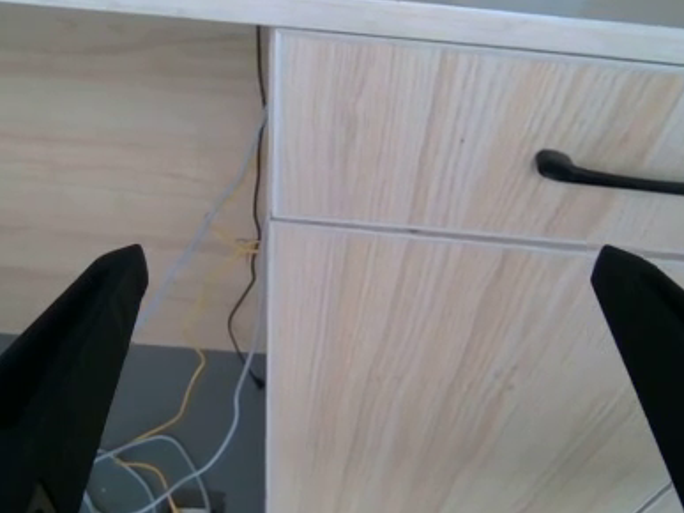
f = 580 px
Prompt: how far away is the point at (614, 207) from the camera in this shot
Answer in millimetres. Roughly is fine. Number only.
Response: 369

Prompt: Range to the point at (515, 246) (millimetres)? Roughly is fine. Number only.
Response: 394

Prompt: For this photo, is the point at (571, 253) or the point at (552, 22) closer to the camera?
Response: point at (552, 22)

Prompt: Is the point at (105, 68) nearer to the camera than the point at (310, 411), or the other way round?
Response: point at (310, 411)

Prompt: Guess how far the point at (677, 430) is from the lens. Answer in millimetres. Roughly is fine. Number only.
Response: 102

